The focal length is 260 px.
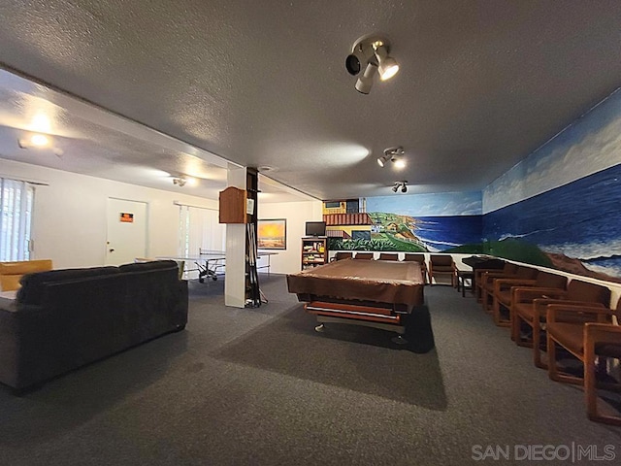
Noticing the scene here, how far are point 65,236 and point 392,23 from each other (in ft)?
22.2

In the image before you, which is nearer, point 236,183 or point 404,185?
point 236,183

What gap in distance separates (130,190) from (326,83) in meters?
6.32

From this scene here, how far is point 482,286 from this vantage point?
4.71m

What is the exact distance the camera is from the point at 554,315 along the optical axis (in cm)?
242

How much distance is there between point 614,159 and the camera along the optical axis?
7.87 feet

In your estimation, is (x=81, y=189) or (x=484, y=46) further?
(x=81, y=189)

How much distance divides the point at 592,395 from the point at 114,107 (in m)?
4.64

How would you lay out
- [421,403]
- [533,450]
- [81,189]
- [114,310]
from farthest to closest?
[81,189]
[114,310]
[421,403]
[533,450]

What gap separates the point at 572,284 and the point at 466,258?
3597 millimetres

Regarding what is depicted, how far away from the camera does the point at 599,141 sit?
8.46ft

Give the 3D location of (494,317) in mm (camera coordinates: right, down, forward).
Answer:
(2750, 1270, 3949)

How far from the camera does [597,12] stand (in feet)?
4.84

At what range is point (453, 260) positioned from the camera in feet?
23.2

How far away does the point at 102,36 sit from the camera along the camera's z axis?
1688mm

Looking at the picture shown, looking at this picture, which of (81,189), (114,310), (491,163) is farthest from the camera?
(81,189)

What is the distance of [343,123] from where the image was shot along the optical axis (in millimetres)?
2973

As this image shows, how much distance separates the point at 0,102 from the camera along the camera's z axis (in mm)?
2592

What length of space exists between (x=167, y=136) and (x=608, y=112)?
4.65 metres

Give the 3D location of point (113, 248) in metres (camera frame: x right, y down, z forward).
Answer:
(-4.65, 0.35, 6.22)

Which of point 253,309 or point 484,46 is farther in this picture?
point 253,309

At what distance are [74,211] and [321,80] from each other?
19.9ft

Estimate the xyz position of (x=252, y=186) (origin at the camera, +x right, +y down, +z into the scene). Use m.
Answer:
(-1.09, -0.87, 5.00)
